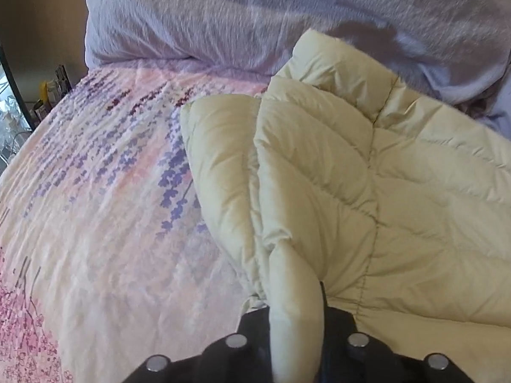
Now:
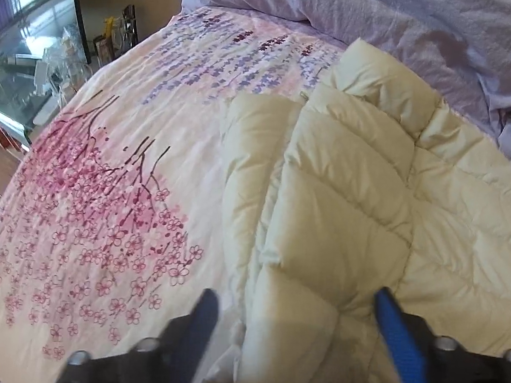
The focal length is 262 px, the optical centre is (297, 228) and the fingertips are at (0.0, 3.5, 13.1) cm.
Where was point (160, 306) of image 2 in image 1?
out of view
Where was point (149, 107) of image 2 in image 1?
[27, 220]
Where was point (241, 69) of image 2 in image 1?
[103, 150]
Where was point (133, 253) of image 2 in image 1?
[32, 373]
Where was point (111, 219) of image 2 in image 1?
[14, 341]
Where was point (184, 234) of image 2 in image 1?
[58, 359]
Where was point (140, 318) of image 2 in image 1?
out of view
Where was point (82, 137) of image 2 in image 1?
out of view
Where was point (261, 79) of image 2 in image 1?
[119, 160]
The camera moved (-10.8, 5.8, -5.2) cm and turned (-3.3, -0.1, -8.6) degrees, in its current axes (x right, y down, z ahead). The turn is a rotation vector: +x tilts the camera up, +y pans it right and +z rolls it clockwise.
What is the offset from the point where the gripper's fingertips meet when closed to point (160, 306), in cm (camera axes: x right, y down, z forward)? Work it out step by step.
In image 1: out of view, so can't triangulate
Depth ~ 14.6 cm
Right of the camera ~ -8.8 cm
Down from the camera ~ 5.1 cm
From the fingertips = (right, down, depth) - fingertips = (-8.8, 5.1, 14.6) - (0.0, 3.5, 13.1) = (-8.8, 1.6, 1.5) cm
Would the fingertips close on that exact spot? no
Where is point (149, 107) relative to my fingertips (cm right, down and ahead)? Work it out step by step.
In image 1: (27, 220)
Lens distortion: too large to triangulate
Depth ~ 19.1 cm
Right of the camera ~ -13.5 cm
Down from the camera ~ -10.9 cm
From the fingertips = (right, down, depth) - fingertips = (-13.5, -10.9, 19.1) - (0.0, 3.5, 13.1) = (-13.5, -14.4, 6.0) cm
Would the fingertips close on that exact spot? no
